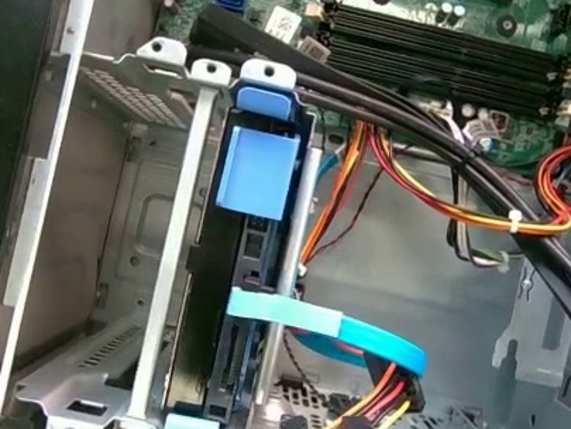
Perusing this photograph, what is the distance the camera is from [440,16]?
31.8 cm

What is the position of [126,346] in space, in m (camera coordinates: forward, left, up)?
(0.262, 0.075, -0.062)

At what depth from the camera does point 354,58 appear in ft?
1.03

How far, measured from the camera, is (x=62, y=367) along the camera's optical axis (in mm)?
212

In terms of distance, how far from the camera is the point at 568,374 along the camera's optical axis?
0.30 meters

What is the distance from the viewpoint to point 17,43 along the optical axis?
0.517ft

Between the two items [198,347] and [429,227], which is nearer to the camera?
[198,347]

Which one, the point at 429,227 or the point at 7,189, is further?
the point at 429,227

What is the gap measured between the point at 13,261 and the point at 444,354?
25.6 cm

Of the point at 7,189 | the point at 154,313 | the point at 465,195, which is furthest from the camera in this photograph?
the point at 465,195

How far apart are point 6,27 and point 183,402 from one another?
12.4 cm

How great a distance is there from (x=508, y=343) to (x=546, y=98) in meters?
0.14

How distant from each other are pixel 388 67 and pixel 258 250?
0.17 metres

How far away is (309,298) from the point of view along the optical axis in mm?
333

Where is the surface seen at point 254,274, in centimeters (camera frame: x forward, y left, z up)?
(18.2, 1.0, -1.9)

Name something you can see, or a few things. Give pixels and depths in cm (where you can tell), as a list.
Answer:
- blue flat cable [332,329]
- disk [257,170]: 17.6 cm

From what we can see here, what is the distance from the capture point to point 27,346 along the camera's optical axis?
0.22 metres

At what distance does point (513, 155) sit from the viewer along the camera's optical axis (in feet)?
1.05
